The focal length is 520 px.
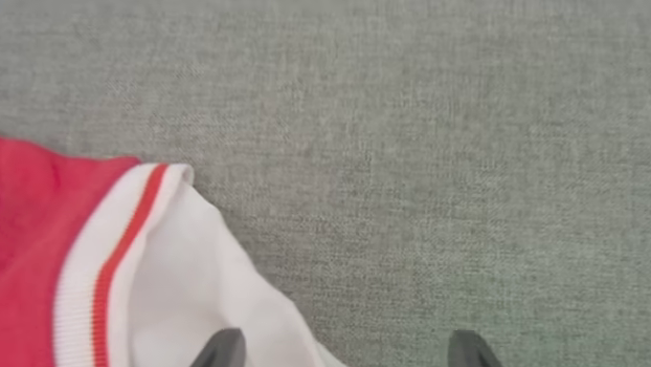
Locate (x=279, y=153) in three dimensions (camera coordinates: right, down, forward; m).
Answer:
(-0.013, -0.008, 0.152)

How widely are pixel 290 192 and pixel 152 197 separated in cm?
3.7

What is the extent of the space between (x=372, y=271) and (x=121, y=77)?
3.89 inches

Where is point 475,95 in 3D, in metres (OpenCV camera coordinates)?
(0.044, -0.025, 0.155)

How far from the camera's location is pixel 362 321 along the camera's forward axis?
0.132 m

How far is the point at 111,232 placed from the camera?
0.128 meters

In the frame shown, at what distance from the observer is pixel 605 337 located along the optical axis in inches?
4.97

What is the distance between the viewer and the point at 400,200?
14.4 centimetres

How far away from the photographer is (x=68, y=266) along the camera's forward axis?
12.4 centimetres

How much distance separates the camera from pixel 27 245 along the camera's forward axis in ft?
0.430

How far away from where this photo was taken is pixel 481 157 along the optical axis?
0.147m

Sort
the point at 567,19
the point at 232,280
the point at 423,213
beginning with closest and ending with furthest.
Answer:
the point at 232,280, the point at 423,213, the point at 567,19

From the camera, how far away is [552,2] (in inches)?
6.59

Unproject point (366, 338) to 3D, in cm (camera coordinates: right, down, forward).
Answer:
(1.1, 4.0, 13.0)

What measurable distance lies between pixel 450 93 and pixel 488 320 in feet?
0.218

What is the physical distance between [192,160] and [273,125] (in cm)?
2.6

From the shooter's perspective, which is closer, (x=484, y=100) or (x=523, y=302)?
(x=523, y=302)

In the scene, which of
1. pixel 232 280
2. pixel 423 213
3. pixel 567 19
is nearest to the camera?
pixel 232 280

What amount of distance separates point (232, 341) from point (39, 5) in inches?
5.82

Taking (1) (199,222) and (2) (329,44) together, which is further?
(2) (329,44)

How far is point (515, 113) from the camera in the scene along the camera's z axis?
0.152 m

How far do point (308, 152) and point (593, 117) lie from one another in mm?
82
